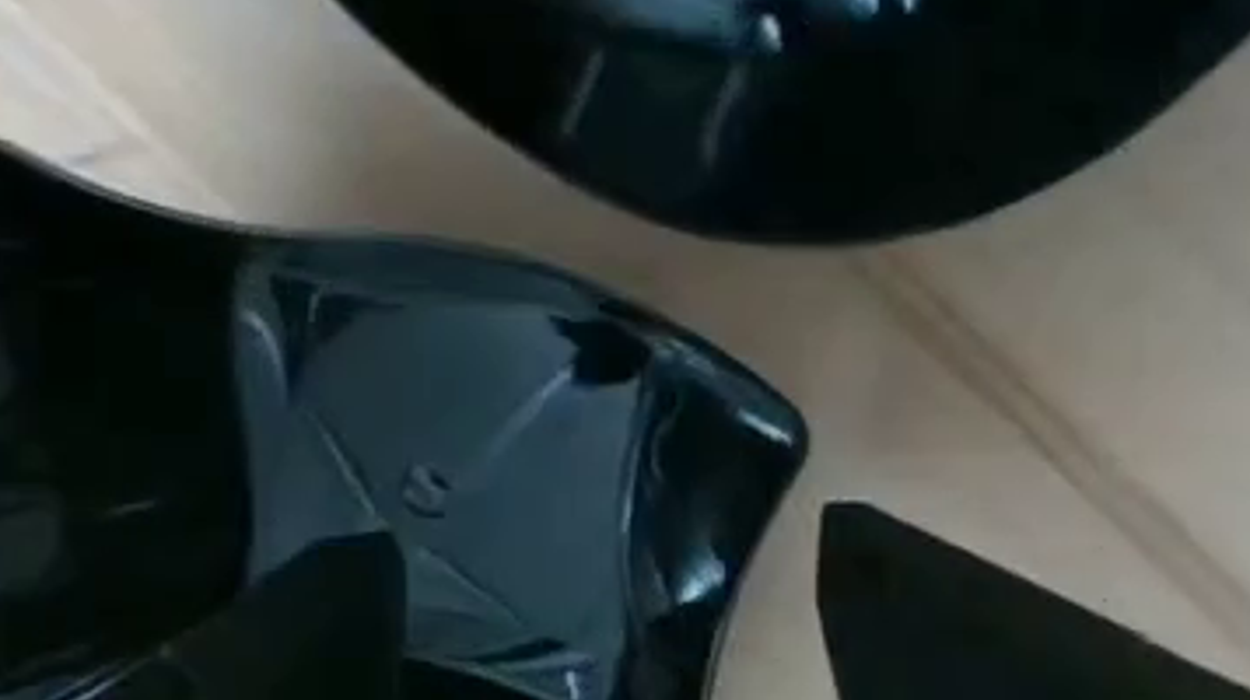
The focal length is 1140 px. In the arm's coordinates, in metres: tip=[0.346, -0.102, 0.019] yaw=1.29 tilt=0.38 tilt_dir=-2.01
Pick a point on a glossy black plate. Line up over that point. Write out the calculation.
Glossy black plate: at (414, 495)
Going straight down, the gripper lands at: (652, 469)
Error right in the image ≈ -0.026 m
Error up in the image ≈ -0.006 m
Image right, in the arm's axes = (cos(yaw), sin(yaw)) = (cos(1.29), sin(1.29)) = (0.277, 0.961)
Image up, in the arm's axes = (-sin(yaw), cos(yaw)) = (-0.961, 0.277)
Move = error right × image right + error up × image up = -0.026 × (0.277, 0.961) + (-0.006) × (-0.961, 0.277) = (-0.001, -0.027) m
Goal = tip + move = (0.346, -0.102) + (-0.001, -0.027) = (0.345, -0.129) m
Length of the move = √((-0.001)² + (-0.027)²) = 0.027 m
Lined up before moving (within 0.02 m)? 0.027 ≥ 0.02, so no
